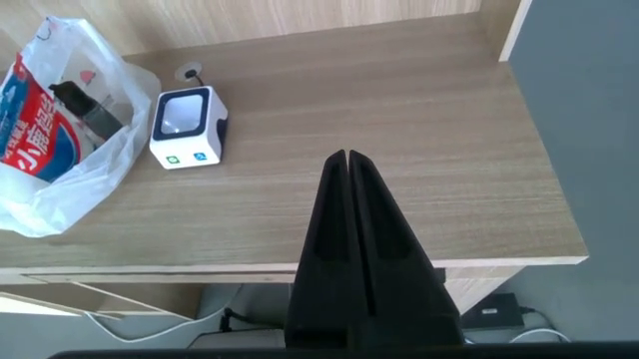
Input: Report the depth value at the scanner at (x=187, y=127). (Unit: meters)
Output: approximately 0.483 m
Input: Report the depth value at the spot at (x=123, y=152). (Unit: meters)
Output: approximately 0.495 m
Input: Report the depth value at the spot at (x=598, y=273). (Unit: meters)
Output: approximately 0.980 m
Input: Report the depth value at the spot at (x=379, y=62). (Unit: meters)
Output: approximately 0.588 m
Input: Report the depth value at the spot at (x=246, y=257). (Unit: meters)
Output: approximately 0.409 m
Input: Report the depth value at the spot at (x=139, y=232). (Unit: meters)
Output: approximately 0.452 m
